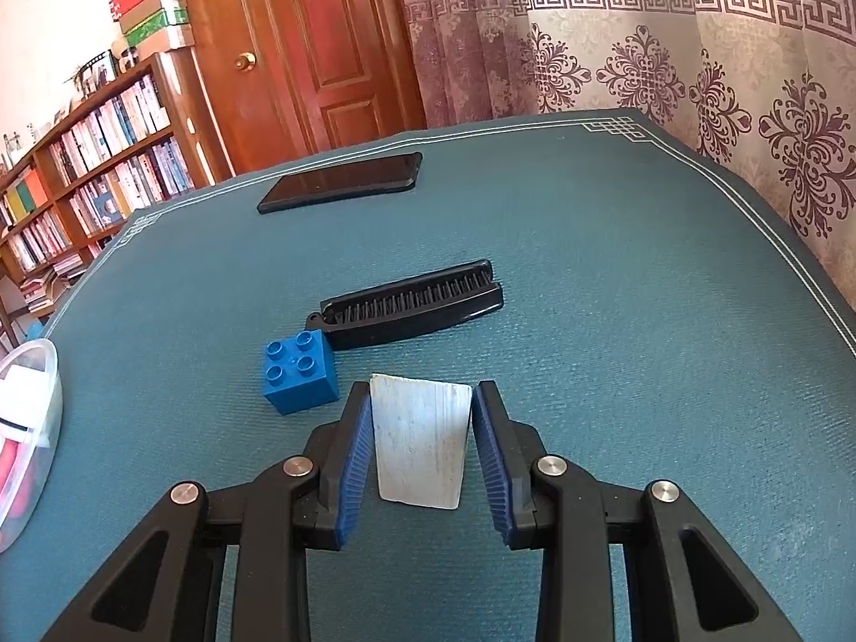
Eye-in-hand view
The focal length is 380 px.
Input: Is the black comb narrow enough to fit between gripper fingers opened all the way to 1cm?
Options: Yes | No
Output: No
Input: Toward the blue brick @ column 299, row 366: must the black comb shift left or right in the frame?
Options: right | left
Output: left
